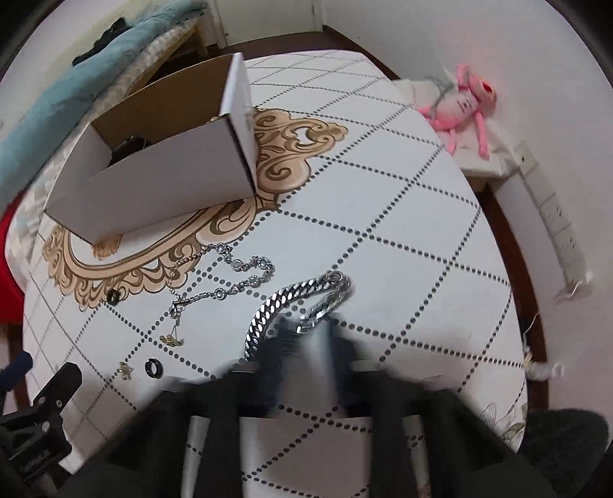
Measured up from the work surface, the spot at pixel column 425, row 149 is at 0 millimeters.
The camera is 132 millimeters above the work surface.
